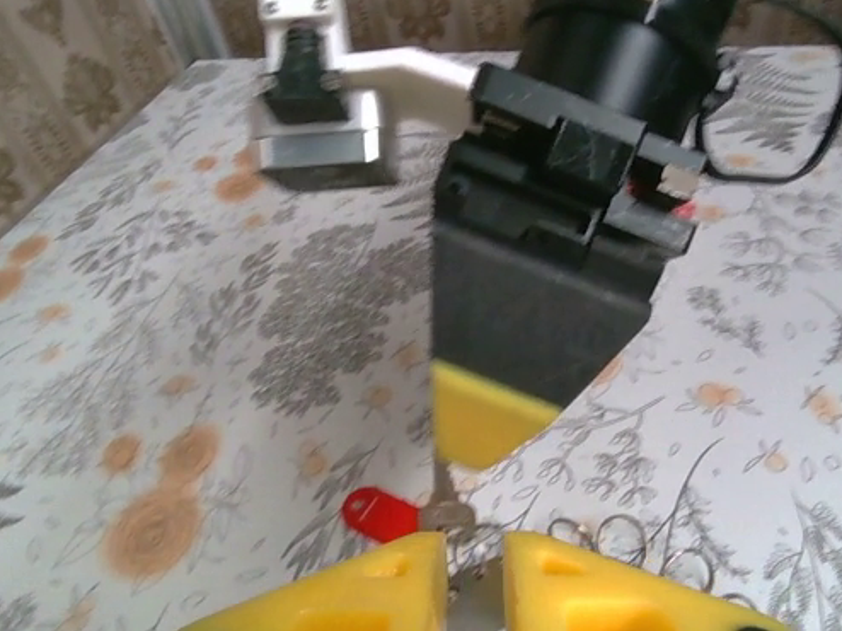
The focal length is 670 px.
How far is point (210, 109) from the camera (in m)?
0.605
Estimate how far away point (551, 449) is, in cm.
30.5
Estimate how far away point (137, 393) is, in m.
0.368
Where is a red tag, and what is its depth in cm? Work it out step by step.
Location: (379, 514)
Opposite edges: (370, 537), (390, 494)
Apparent span = sqrt((390 - 370)^2 + (537 - 494)^2) = 47 px
Real span: about 2.0 cm
Depth = focal length * real span / apparent span = 670 * 2.0 / 47 = 28.5 cm
